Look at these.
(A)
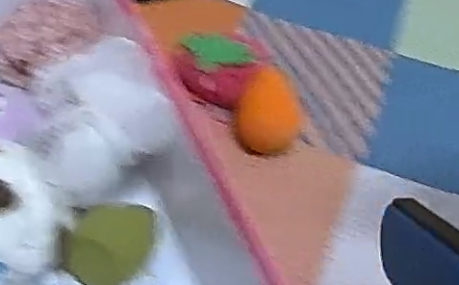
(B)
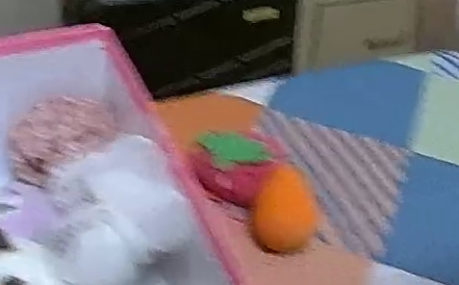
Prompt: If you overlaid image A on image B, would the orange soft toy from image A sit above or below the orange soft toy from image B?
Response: above

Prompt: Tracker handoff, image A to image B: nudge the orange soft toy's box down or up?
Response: down

